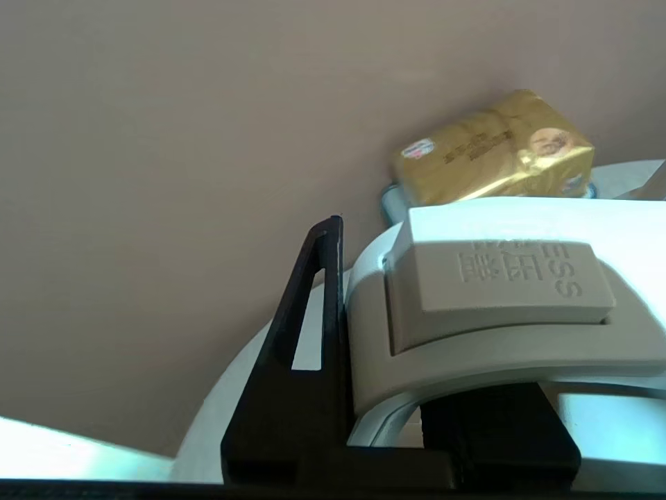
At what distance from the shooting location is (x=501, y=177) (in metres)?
0.349

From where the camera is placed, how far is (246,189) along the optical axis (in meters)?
0.414

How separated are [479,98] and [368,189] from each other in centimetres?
13.7

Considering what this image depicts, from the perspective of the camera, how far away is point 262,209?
0.439m

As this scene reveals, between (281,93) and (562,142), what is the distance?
0.719ft

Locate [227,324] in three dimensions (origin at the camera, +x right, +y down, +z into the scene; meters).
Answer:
(-0.132, 0.094, 0.571)

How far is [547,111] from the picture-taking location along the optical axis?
0.366 meters

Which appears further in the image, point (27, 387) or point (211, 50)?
point (27, 387)

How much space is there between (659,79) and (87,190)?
0.589m

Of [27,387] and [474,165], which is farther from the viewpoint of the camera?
[27,387]

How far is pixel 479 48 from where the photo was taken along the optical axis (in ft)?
1.259

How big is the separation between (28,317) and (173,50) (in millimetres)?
308

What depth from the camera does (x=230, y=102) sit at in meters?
0.342

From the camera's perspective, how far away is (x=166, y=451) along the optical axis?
0.807 meters

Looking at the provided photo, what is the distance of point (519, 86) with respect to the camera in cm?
43.4

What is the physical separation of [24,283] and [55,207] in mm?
99

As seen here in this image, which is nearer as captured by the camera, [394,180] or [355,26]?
[355,26]

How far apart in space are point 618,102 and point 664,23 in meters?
0.087

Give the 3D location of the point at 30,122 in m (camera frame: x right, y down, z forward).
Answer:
(-0.201, -0.085, 0.304)

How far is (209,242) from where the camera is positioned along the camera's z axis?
1.473 feet

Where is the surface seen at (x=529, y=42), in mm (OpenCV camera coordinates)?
(174, -183, 397)
